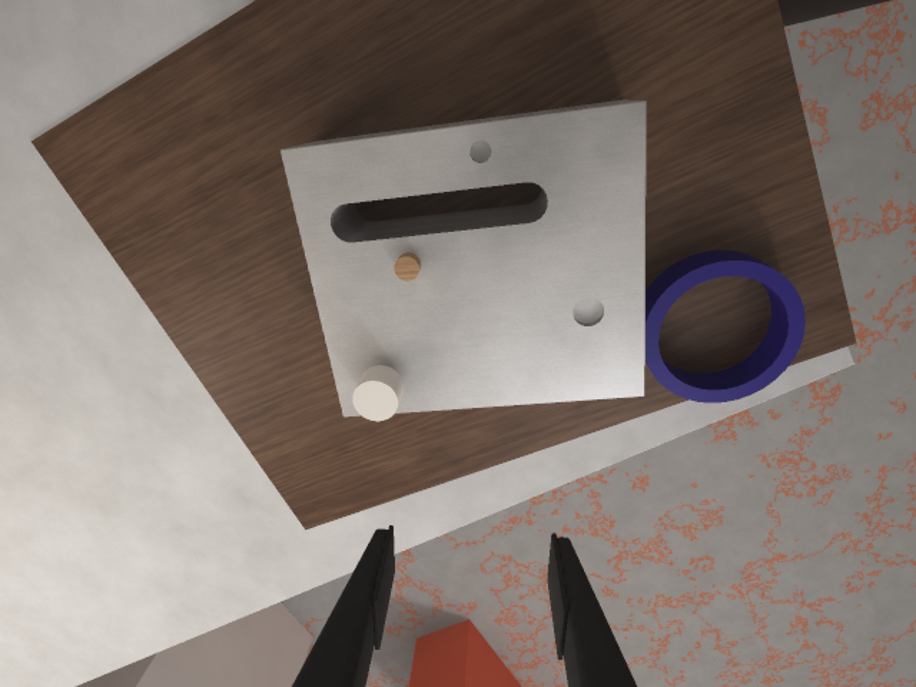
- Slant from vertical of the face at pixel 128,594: 90 deg
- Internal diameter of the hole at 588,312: 1.7cm
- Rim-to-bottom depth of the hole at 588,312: 0.4cm
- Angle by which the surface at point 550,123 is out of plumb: 90 deg
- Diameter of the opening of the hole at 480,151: 1.1cm
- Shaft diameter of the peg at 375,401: 2.7cm
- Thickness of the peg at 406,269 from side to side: 1.4cm
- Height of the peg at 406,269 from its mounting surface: 0.8cm
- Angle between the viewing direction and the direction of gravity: 24 deg
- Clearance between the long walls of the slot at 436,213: 2.1cm
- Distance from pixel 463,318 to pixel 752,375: 19.2cm
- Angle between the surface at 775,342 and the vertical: 0 deg
